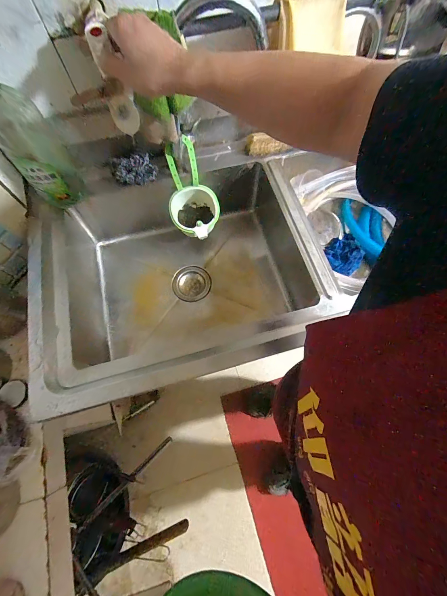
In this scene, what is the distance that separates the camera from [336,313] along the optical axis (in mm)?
521

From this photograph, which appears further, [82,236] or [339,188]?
[339,188]

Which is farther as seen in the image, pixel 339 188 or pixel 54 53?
pixel 339 188

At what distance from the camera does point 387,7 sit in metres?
0.479

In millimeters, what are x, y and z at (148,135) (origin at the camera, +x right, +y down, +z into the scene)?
(-159, -344, 554)

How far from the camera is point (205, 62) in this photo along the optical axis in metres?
0.296

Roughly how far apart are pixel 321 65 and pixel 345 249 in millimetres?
544

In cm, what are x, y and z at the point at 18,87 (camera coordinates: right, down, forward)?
(-38.9, -40.1, 49.7)

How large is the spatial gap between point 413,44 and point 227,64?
25.83 inches

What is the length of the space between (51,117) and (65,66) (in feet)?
0.331

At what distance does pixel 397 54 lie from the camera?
649 mm

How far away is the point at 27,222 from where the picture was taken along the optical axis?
2.017 feet

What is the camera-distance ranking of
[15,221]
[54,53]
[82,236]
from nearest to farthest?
[54,53], [15,221], [82,236]

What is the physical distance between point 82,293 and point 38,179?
0.936ft

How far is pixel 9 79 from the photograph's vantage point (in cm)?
48.6

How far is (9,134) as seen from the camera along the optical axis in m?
0.489

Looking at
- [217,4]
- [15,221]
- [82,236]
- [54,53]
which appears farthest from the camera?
[82,236]

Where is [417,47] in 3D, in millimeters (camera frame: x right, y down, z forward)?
(471, -609, 635)

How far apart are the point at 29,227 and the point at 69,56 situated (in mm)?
357

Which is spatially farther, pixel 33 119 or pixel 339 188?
pixel 339 188

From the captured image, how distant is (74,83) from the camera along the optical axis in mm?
525

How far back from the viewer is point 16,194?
575 mm

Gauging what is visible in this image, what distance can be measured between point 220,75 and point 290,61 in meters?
0.081
